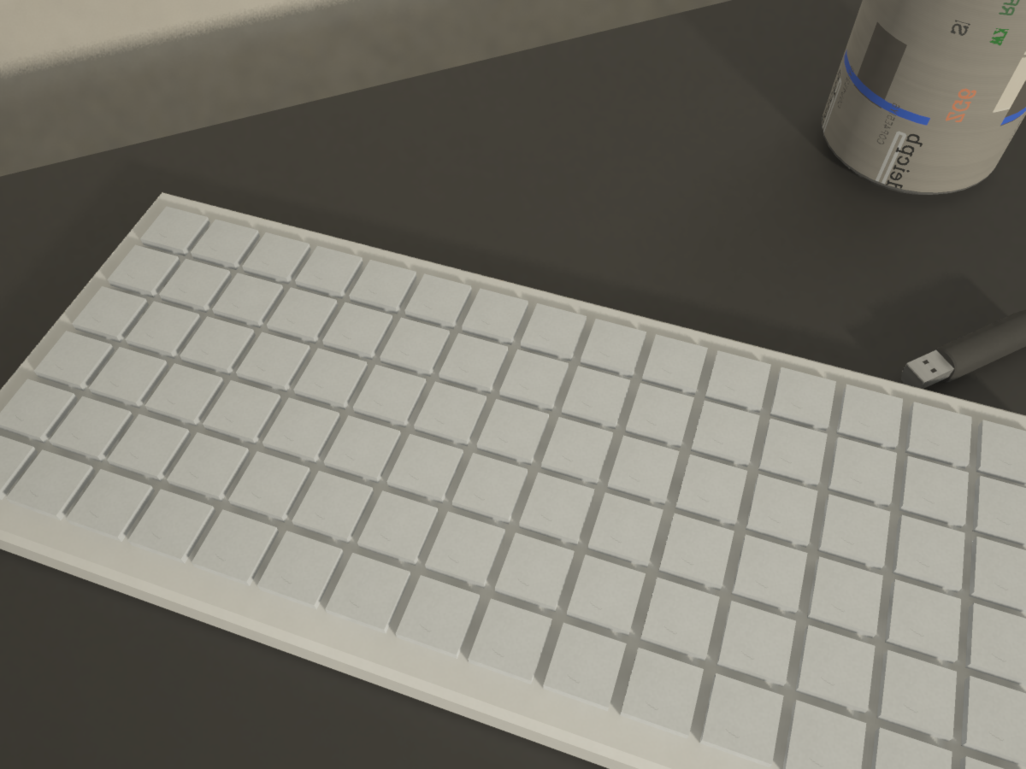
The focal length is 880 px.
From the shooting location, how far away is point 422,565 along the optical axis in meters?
0.229

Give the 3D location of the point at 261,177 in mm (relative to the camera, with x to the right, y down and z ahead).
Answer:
(-95, -78, 333)

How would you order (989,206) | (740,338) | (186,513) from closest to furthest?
(186,513) < (740,338) < (989,206)

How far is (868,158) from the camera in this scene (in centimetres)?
31.9

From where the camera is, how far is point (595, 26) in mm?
574

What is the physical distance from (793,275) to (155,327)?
210 mm

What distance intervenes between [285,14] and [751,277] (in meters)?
0.328

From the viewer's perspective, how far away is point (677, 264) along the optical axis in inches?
12.07

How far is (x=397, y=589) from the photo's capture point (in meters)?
0.222

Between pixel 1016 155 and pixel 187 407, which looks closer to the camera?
pixel 187 407

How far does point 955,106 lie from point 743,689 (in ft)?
0.669

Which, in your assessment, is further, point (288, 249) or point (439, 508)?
point (288, 249)

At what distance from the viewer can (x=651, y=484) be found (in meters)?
0.238

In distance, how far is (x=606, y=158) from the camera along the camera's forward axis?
33.8 cm

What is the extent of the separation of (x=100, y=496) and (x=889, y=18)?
280 millimetres

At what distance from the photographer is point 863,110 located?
1.018 ft

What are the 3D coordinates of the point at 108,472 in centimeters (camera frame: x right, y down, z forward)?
(-11.1, 2.4, 24.1)
